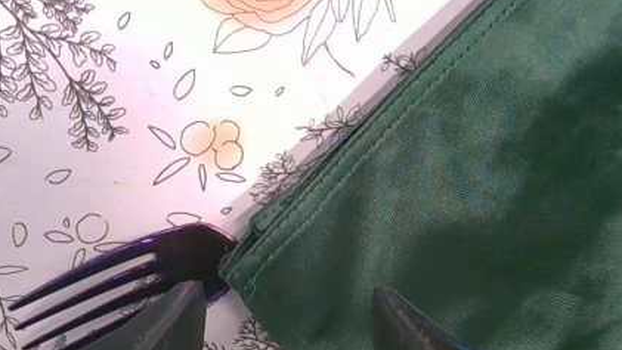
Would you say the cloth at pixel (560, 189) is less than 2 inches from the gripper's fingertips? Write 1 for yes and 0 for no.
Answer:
0
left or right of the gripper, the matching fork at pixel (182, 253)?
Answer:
Left
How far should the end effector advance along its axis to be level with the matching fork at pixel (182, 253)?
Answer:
Approx. 1.6 centimetres
